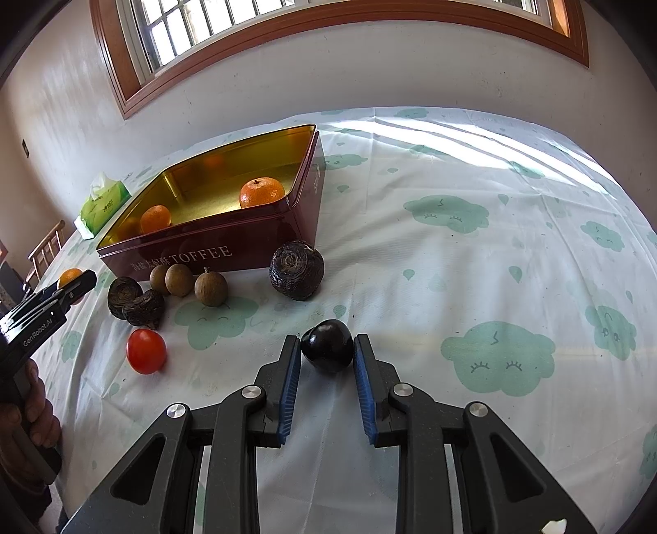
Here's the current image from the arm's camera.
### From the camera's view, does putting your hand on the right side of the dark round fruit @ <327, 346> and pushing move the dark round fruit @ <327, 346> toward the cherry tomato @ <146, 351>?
Yes.

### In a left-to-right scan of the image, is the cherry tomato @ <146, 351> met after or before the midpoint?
Before.

